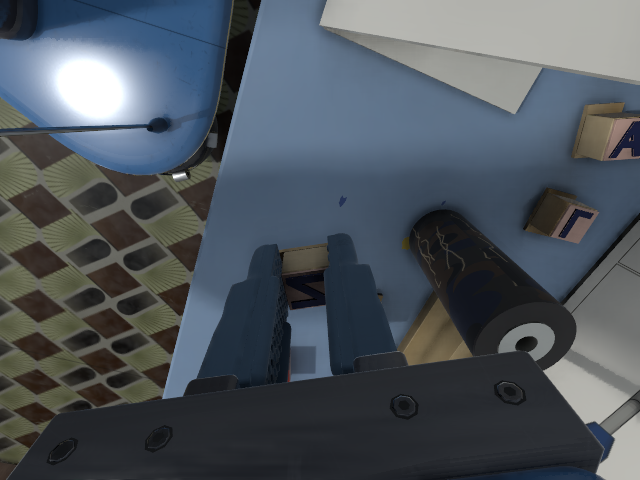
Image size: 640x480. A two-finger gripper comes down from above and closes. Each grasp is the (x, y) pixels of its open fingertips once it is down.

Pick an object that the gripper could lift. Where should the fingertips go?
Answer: [[540, 183], [562, 241]]

